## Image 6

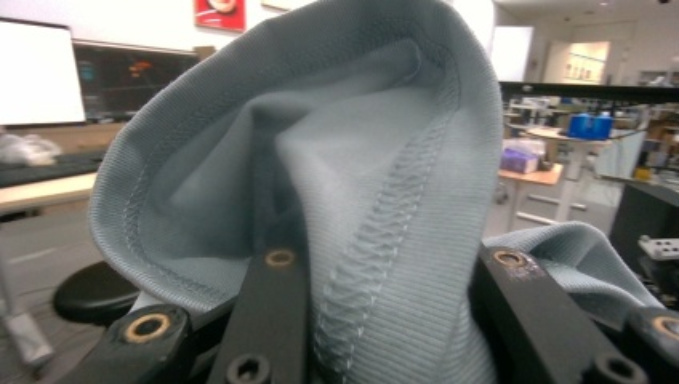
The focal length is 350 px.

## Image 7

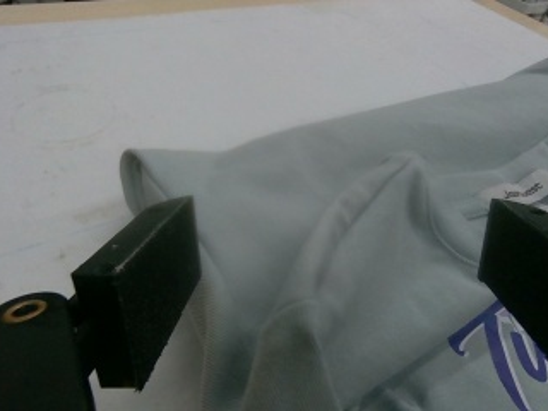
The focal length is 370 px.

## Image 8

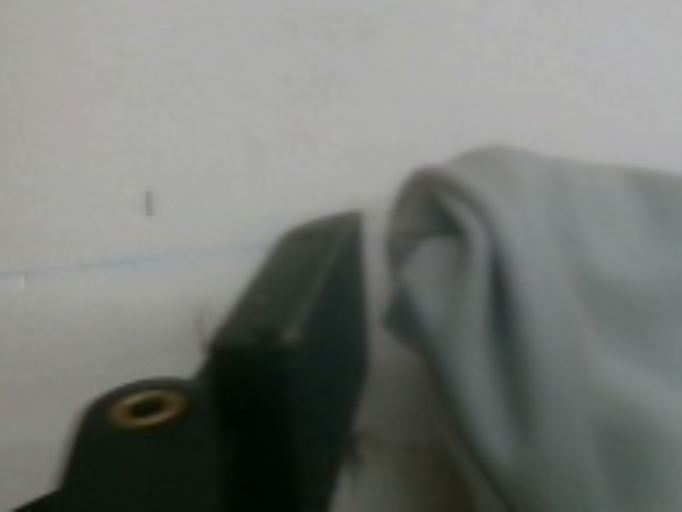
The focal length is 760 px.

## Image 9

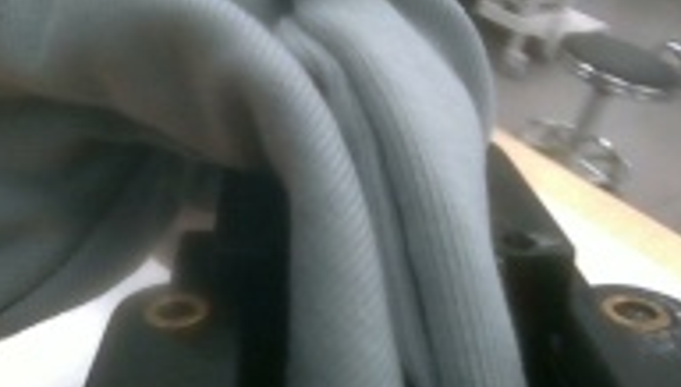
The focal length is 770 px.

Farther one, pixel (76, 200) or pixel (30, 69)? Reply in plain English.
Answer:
Of the two, pixel (76, 200) and pixel (30, 69), the farther is pixel (76, 200).
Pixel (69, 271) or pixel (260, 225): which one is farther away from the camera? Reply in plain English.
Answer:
Ranking pixel (69, 271) and pixel (260, 225) by depth, the farther comes out as pixel (69, 271).
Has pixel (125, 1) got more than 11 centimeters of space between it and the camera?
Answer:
no
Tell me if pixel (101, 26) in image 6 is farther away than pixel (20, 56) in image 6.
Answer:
yes
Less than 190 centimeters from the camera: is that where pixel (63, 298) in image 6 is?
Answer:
yes
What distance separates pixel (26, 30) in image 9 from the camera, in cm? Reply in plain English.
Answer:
Looking through the camera, pixel (26, 30) in image 9 is about 9 centimeters away.
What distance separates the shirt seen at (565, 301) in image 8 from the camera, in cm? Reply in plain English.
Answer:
The camera is separated from the shirt seen at (565, 301) in image 8 by 12 centimeters.
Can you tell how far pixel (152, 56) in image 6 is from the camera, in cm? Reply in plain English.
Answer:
From where the picture was taken, pixel (152, 56) in image 6 is about 157 centimeters away.
